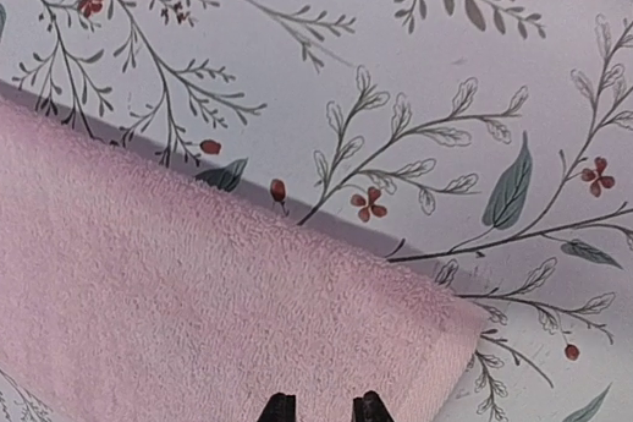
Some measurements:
**Of the two sideways gaps around the floral table cover at [458, 88], is the gap to the left border the smaller one?**
No

**With col = int(2 * x / width), which index would the pink towel at [152, 302] get, column 1 or column 0?**
Column 0

**Should the camera swing left or right to carry the pink towel at [152, 302] away from the centre of the view?**
Right

